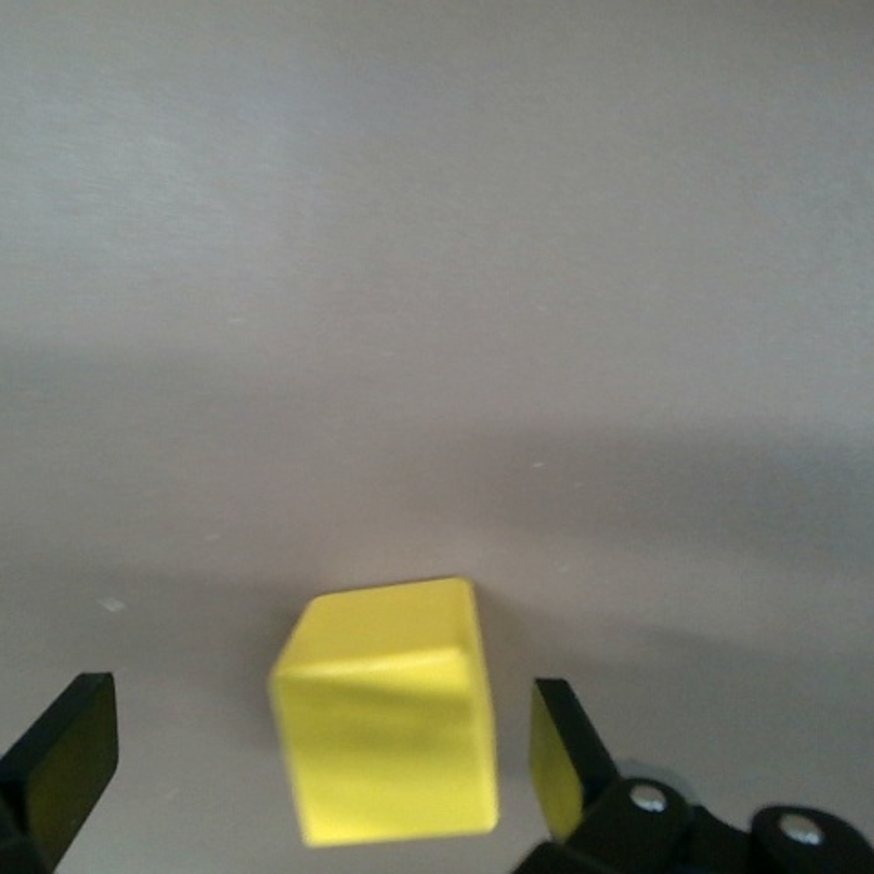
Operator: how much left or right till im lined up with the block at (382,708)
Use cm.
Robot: Right by 1.2 cm
